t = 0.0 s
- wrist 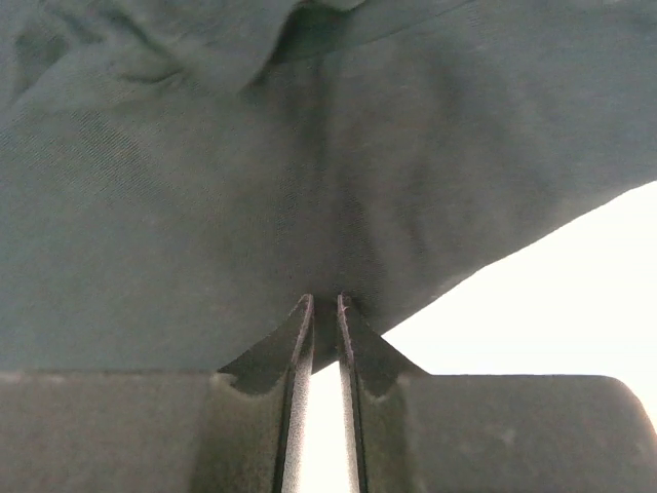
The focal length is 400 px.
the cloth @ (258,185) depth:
0.14 m.
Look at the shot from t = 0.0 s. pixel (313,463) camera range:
0.18 m.
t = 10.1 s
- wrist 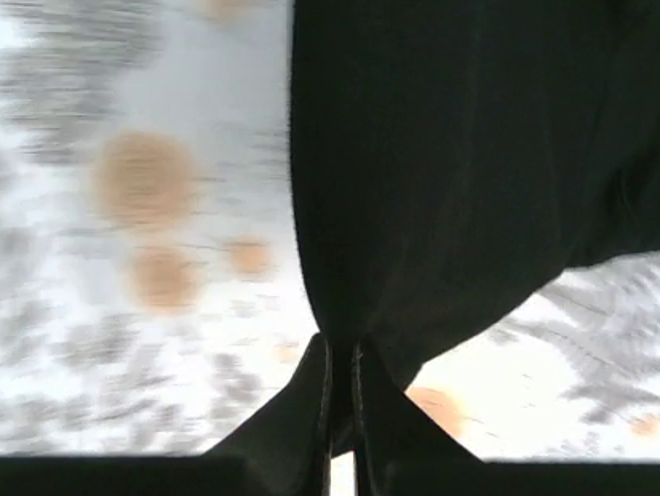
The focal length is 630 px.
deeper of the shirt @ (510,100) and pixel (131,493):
The shirt @ (510,100).
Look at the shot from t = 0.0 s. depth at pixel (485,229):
0.13 m.
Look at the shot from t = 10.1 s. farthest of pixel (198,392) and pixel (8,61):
Pixel (198,392).
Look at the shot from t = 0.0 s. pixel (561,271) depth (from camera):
0.14 m.
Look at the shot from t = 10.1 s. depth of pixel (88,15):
0.25 m.
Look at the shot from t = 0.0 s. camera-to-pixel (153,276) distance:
0.15 m.
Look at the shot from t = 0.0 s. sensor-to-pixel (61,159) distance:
0.14 m.
